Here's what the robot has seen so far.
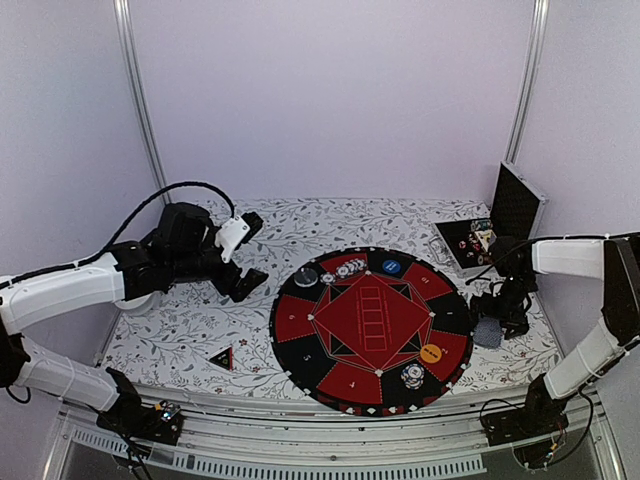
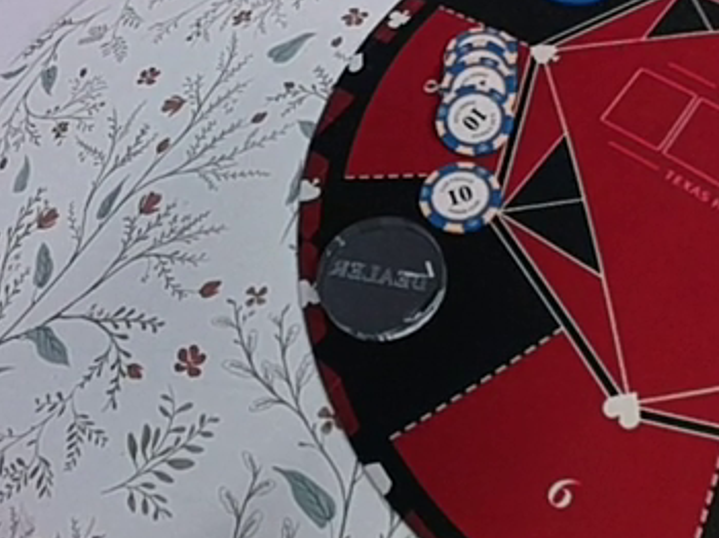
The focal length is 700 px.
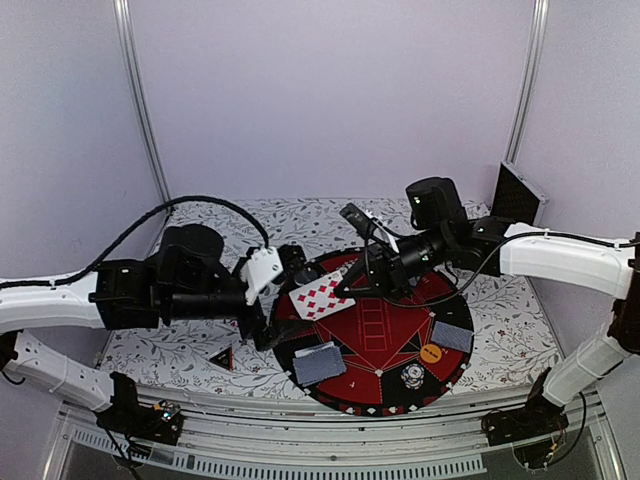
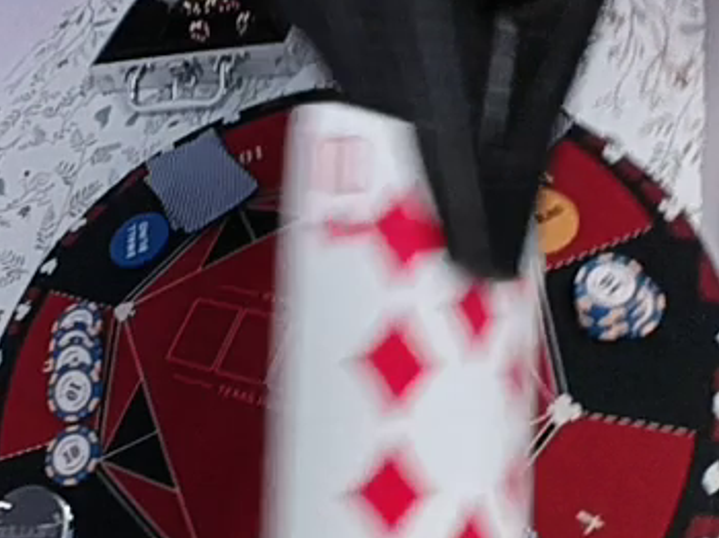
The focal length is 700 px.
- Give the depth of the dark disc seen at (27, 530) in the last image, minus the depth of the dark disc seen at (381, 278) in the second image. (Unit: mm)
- 48 mm
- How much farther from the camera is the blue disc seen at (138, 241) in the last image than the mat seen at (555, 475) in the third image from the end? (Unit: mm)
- 227 mm
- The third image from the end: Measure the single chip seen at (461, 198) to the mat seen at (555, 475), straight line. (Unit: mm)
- Roughly 139 mm
